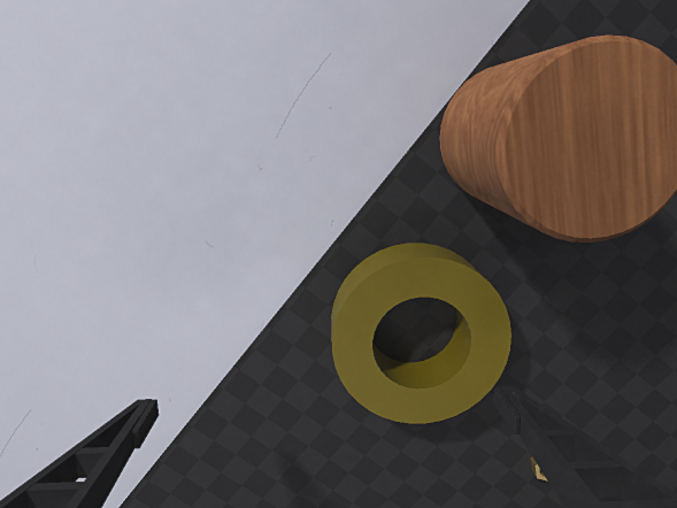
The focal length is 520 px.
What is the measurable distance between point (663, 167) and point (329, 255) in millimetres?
101

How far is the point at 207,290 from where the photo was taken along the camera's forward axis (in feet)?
0.599

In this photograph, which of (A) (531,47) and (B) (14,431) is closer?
(A) (531,47)

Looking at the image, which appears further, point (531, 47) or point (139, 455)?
point (139, 455)

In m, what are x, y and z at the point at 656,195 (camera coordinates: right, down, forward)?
(0.071, -0.013, 0.116)

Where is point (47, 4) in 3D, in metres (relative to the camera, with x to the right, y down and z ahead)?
(-0.088, -0.076, 0.158)

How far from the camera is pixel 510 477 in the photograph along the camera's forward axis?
8.02 inches

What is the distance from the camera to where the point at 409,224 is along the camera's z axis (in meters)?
0.177

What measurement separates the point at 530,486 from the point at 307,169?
0.151 metres

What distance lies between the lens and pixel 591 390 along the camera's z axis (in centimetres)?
19.5

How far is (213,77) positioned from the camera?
0.541 ft

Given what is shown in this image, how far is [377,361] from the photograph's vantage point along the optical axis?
0.174m

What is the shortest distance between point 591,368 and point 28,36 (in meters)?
0.221

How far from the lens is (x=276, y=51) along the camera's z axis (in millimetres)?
163

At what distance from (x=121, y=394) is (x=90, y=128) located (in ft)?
0.312

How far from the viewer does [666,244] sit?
0.595ft

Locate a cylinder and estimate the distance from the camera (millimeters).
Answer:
(575, 137), 112 millimeters
